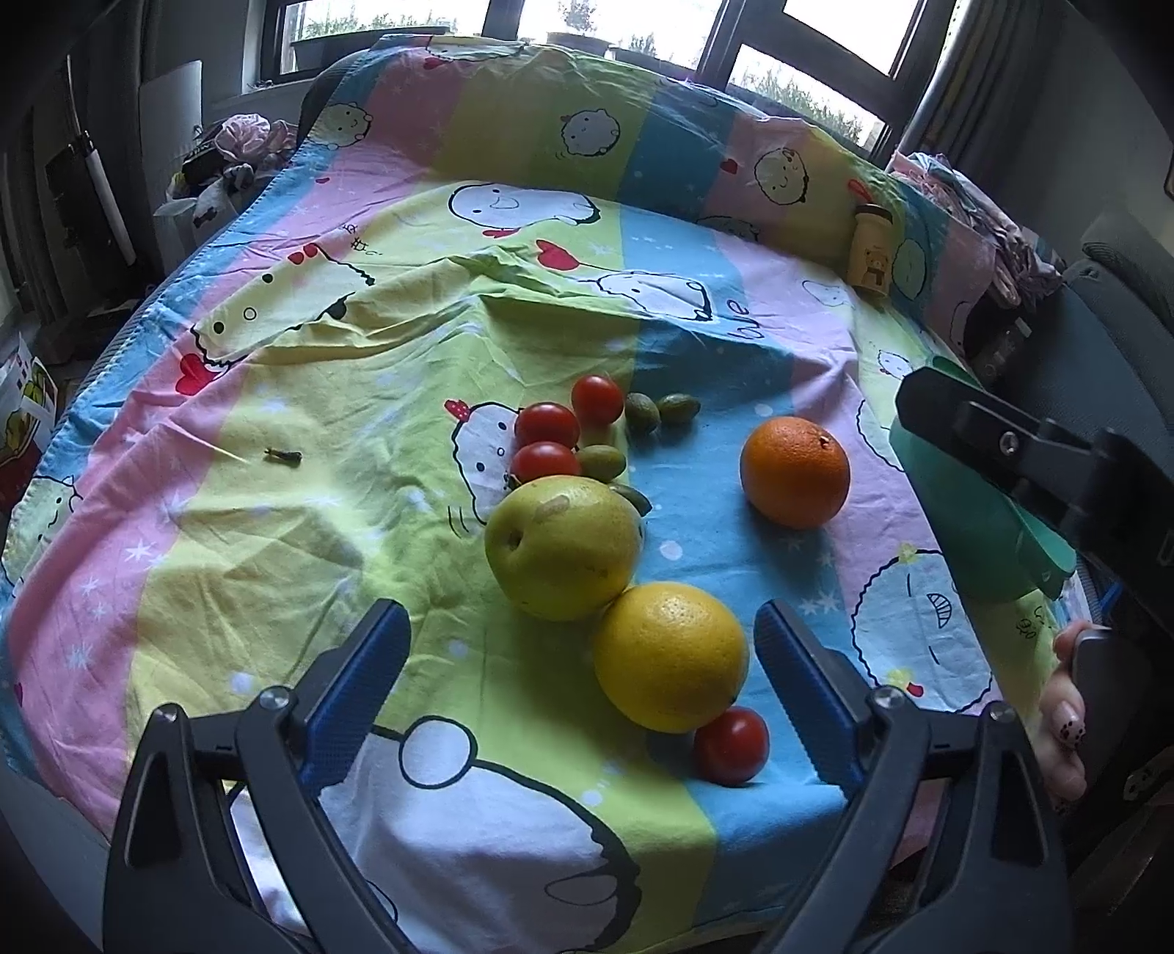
If the small dark stem at pixel (282,458) started tipping sideways toward the yellow citrus at pixel (668,657), which side of the small dark stem at pixel (282,458), right or left as the camera sees it, would need a brace? Answer: Right.
If the photo were a map with north at the top, would the yellow citrus at pixel (668,657) be south of the small dark stem at pixel (282,458)? Answer: Yes.
If you rotated this photo by 180 degrees, would the small dark stem at pixel (282,458) be the higher of the two, compared with the yellow citrus at pixel (668,657)? Answer: No.
If a person described the small dark stem at pixel (282,458) as being to the left of the yellow citrus at pixel (668,657) here, did they make an error? Answer: No.
Would a camera move just long enough to touch the yellow citrus at pixel (668,657) be too short to touch the small dark stem at pixel (282,458)? Answer: Yes.
